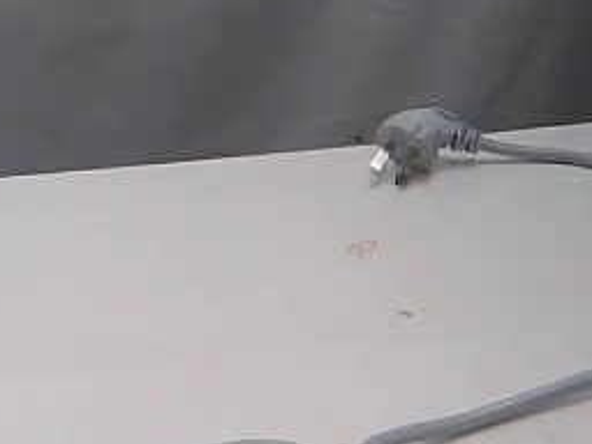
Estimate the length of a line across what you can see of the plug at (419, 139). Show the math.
Physical size ~ 5.4 cm
Edges: (371, 163), (459, 121)
Apparent size = sqrt((459 - 371)**2 + (163 - 121)**2) = 98 px
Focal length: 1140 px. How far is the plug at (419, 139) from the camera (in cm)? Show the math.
Depth = focal length * physical size / apparent size = 1140 * 5.4 / 98 = 62.8 cm
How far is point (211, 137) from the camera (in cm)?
96.3
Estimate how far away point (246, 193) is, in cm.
63.5
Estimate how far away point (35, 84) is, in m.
0.929
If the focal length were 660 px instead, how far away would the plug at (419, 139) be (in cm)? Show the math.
Depth = focal length * physical size / apparent size = 660 * 5.4 / 98 = 36.4 cm
